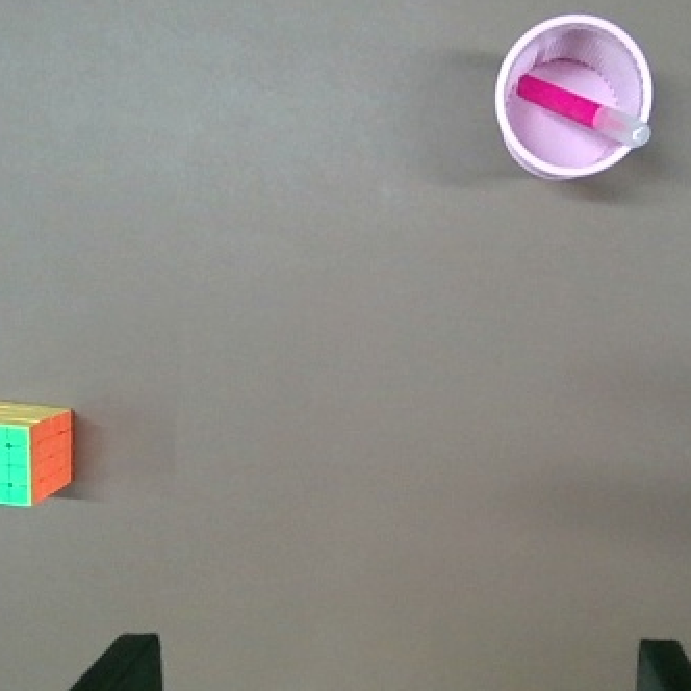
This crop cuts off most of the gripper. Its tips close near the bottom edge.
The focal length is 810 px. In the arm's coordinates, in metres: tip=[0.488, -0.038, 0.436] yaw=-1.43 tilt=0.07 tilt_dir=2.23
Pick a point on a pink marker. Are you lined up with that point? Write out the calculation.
Pink marker: pixel (548, 94)
Going straight down, the gripper lands at: (472, 394)
Offset right in the image ≈ 0.055 m
Offset up in the image ≈ 0.200 m
Image right, in the arm's axes = (cos(yaw), sin(yaw)) = (cos(-1.43), sin(-1.43)) = (0.140, -0.990)
Image up, in the arm's axes = (-sin(yaw), cos(yaw)) = (0.990, 0.140)
Move = offset right × image right + offset up × image up = 0.055 × (0.140, -0.990) + 0.200 × (0.990, 0.140) = (0.206, -0.026) m
Goal = tip + move = (0.488, -0.038) + (0.206, -0.026) = (0.694, -0.064) m
Length of the move = √(0.206² + (-0.026)²) = 0.208 m
Lined up (within 0.02 m)? 0.208 ≥ 0.02, so no
